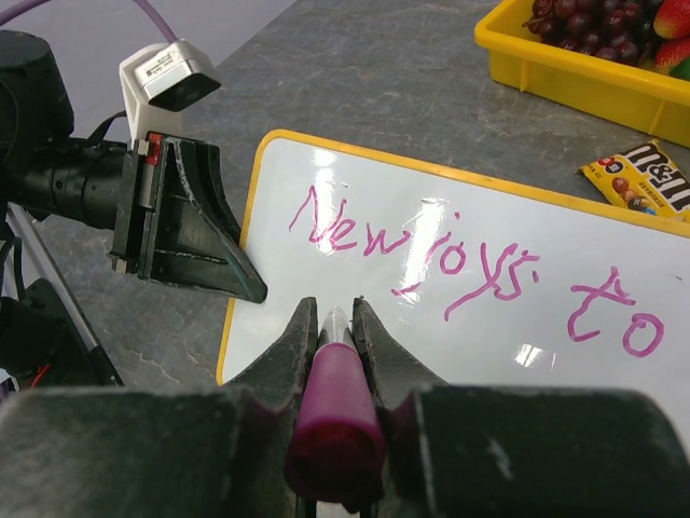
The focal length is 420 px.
Tell me if the pink marker at 336,399 is beyond 50 mm from the camera.
Yes
What is the distance between the camera and the bare board at 518,345? Roughly is fine.
207 mm.
What's the z-distance of the point at 26,344 from the camera? Roughly is fine.
Roughly 397 mm.
For this image, determine the depth of the point at 56,33. Roughly is fine.
Close to 550 mm.
Camera-wise, the point at 443,83 or the point at 588,118, which is closer?
That's the point at 588,118.
Which is farther away in this picture, the point at 551,97 or the point at 370,69?
The point at 370,69 is the more distant one.
Are the camera and the point at 185,297 less than 600 mm apart?
Yes
